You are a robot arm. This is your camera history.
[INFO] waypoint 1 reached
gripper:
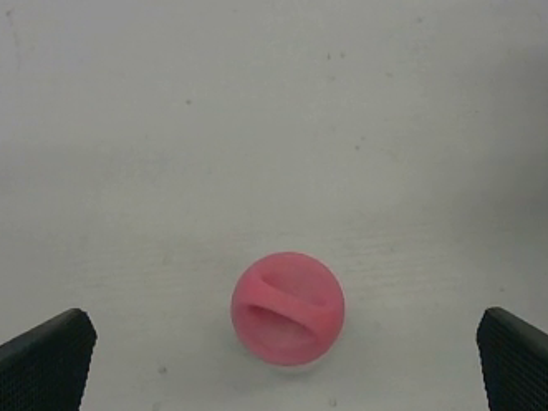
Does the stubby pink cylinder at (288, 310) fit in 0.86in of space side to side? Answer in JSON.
{"result": false}

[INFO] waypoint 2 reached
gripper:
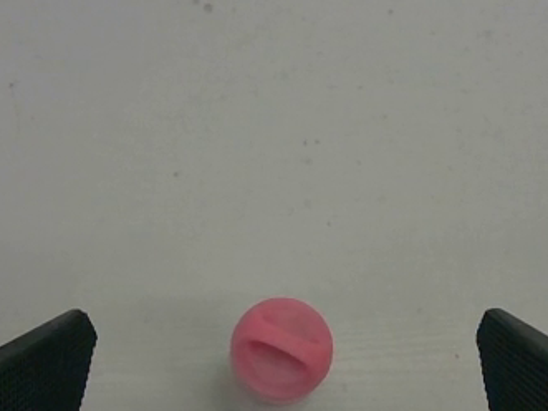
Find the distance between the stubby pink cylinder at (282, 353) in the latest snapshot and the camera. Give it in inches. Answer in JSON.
{"result_in": 9.9}

